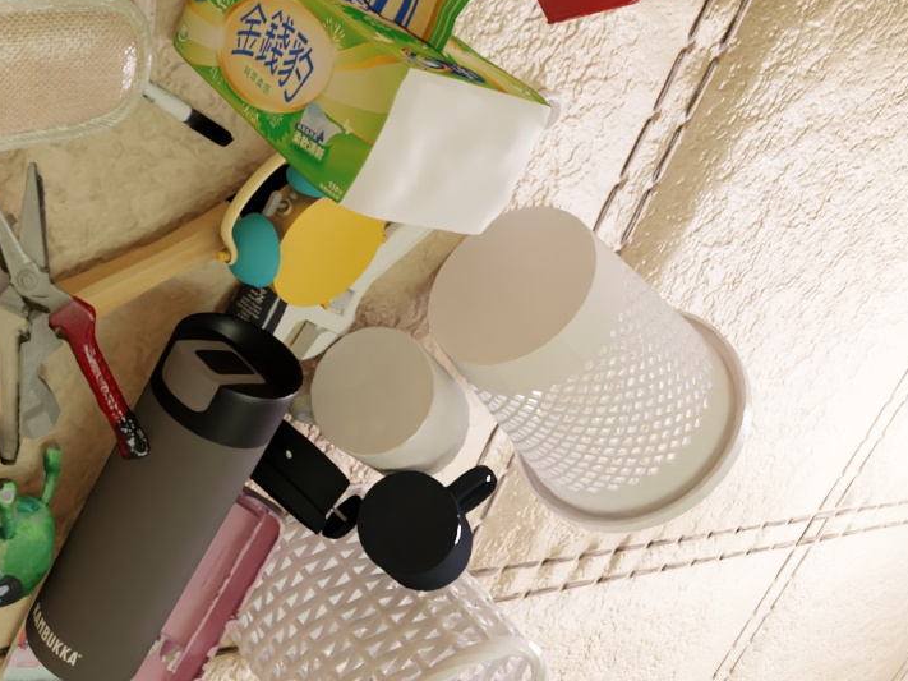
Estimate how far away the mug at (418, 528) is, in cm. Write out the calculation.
Opposite edges: (363, 495), (492, 494)
True span ≈ 9.1 cm
Apparent span = sqrt((492 - 363)^2 + (495 - 494)^2) = 129 px
Focal length ≈ 1170 px
Distance = focal length * true span / apparent span = 1170 * 9.1 / 129 = 82.5 cm
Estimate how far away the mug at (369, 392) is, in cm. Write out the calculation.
Opposite edges: (322, 357), (460, 450)
True span ≈ 12.0 cm
Apparent span = sqrt((460 - 322)^2 + (450 - 357)^2) = 166 px
Distance = focal length * true span / apparent span = 1170 * 12.0 / 166 = 84.6 cm
